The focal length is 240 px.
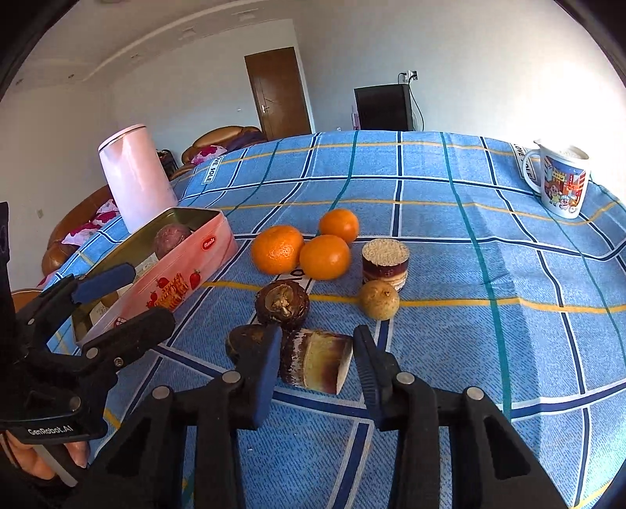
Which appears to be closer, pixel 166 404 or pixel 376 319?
pixel 166 404

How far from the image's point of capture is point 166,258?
0.586 ft

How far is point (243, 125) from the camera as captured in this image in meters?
3.49

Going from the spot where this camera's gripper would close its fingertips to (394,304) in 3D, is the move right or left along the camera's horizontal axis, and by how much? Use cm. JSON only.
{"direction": "right", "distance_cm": 4.7}

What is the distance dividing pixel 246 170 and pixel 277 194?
13.4cm

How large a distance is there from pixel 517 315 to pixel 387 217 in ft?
0.55

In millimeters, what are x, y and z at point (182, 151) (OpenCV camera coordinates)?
(-2325, -2066, 3372)

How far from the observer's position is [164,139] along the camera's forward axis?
3.13 meters

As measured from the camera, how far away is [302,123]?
12.497ft

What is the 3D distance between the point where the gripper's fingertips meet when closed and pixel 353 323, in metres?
0.04

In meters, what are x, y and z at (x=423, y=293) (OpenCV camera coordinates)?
(0.077, 0.017, 0.160)

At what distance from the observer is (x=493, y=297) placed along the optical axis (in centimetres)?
13.7

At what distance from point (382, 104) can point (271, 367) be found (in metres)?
1.88

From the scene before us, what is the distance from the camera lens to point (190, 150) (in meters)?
3.11

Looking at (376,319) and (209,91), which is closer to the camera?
(376,319)

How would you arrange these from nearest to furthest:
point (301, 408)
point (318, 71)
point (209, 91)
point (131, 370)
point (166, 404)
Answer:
1. point (166, 404)
2. point (301, 408)
3. point (131, 370)
4. point (318, 71)
5. point (209, 91)

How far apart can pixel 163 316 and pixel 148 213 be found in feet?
1.38

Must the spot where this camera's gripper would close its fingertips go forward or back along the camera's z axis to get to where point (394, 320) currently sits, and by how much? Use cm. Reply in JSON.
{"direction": "forward", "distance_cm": 2.1}

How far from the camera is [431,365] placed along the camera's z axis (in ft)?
0.39

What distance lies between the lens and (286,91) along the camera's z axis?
11.028ft

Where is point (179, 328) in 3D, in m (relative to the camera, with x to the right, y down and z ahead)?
(-0.113, 0.049, 0.173)

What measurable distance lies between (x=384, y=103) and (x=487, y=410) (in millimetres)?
1862

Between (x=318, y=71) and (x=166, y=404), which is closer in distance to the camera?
(x=166, y=404)

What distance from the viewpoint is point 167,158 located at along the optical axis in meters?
3.15

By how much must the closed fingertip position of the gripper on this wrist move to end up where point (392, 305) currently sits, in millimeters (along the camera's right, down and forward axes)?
(46, -15, 11)

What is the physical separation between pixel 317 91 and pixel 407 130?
2.58 m

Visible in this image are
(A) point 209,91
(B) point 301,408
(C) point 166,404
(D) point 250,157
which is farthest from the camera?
(A) point 209,91
